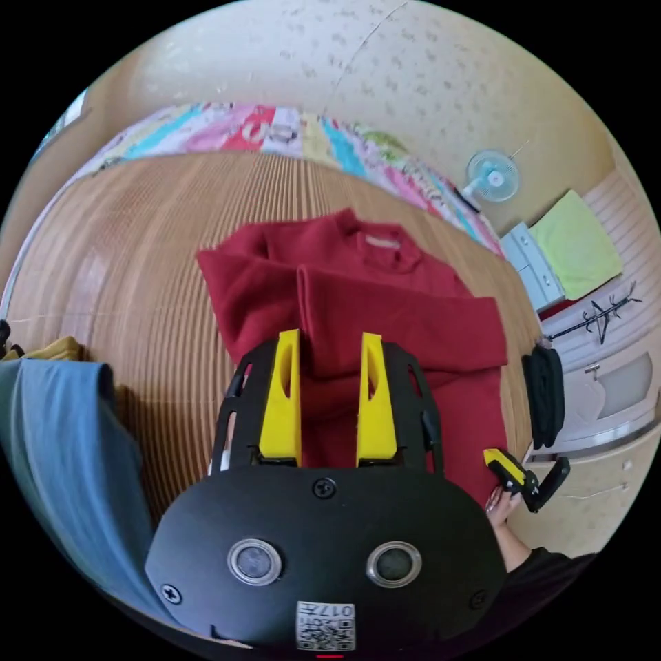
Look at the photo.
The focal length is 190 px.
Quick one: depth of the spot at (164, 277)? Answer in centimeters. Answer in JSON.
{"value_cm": 18.4}
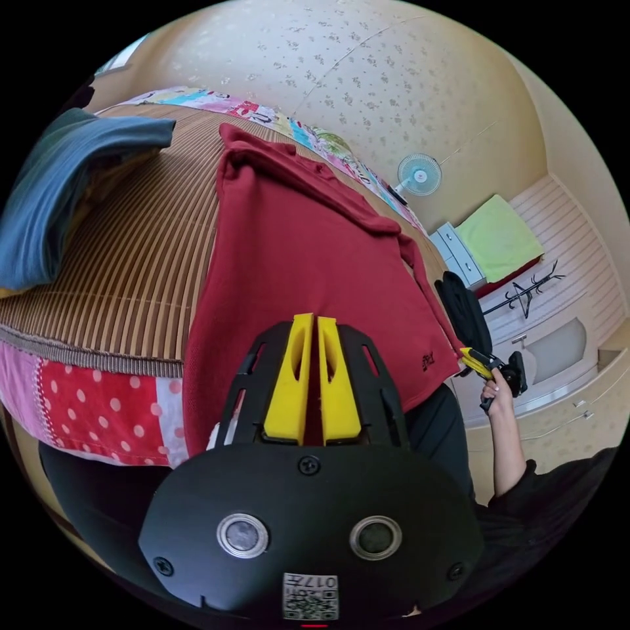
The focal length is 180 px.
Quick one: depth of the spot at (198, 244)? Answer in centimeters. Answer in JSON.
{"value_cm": 16.5}
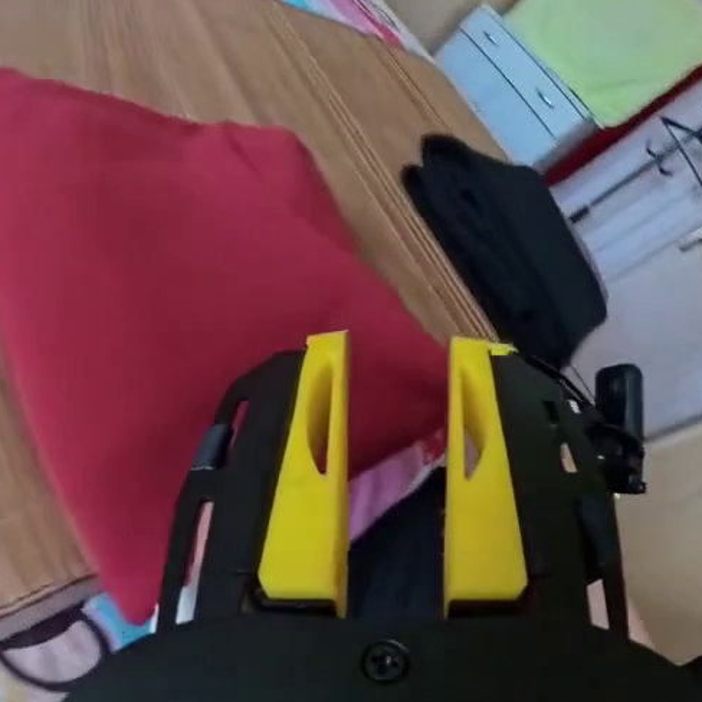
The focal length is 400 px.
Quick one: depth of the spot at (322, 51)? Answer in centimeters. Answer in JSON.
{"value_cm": 69.0}
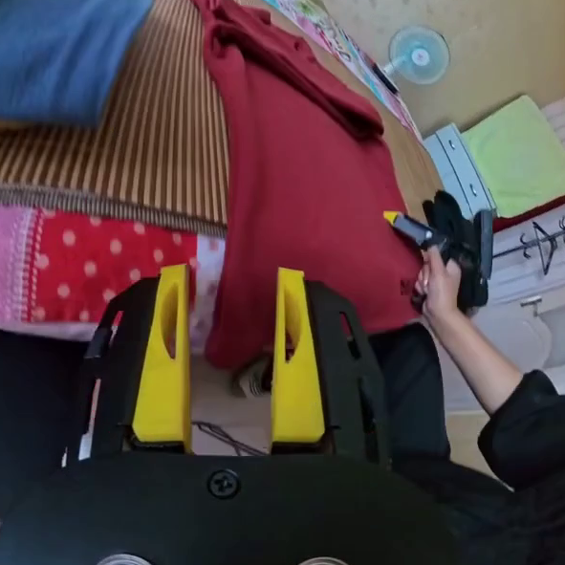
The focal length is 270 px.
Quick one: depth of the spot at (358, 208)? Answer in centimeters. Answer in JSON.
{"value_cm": 41.2}
